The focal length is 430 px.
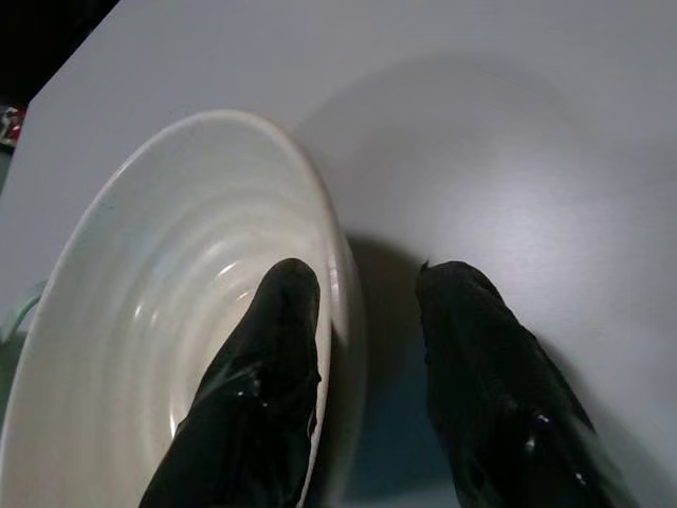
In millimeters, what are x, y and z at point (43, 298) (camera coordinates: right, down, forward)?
(-122, 21, 177)

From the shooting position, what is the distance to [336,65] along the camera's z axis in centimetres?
20.6

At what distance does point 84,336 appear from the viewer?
0.179m

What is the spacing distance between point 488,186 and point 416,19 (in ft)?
0.298

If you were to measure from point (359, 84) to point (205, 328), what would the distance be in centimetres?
12.6

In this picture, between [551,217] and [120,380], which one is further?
[120,380]

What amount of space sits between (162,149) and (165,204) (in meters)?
0.025

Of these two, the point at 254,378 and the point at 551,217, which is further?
the point at 551,217

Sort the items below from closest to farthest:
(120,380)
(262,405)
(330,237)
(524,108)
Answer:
1. (262,405)
2. (330,237)
3. (524,108)
4. (120,380)

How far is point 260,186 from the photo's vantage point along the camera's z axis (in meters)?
0.151

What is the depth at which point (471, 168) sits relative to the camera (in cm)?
14.3

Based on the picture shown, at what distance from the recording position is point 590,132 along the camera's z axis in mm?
124

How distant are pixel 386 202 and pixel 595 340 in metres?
0.082

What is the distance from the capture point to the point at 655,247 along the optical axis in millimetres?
106

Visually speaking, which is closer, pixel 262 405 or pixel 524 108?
pixel 262 405

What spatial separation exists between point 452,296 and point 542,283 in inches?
2.04

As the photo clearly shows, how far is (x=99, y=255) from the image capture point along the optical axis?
180 millimetres

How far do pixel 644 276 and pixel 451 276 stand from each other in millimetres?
56

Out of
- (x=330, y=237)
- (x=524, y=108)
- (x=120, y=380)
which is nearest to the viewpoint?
(x=330, y=237)

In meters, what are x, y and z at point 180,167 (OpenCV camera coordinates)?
(-0.060, -0.031, 0.161)

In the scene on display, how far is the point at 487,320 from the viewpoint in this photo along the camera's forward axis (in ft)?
0.233

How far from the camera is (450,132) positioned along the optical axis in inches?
6.04

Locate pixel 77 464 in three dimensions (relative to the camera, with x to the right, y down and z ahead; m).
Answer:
(-0.100, 0.082, 0.163)
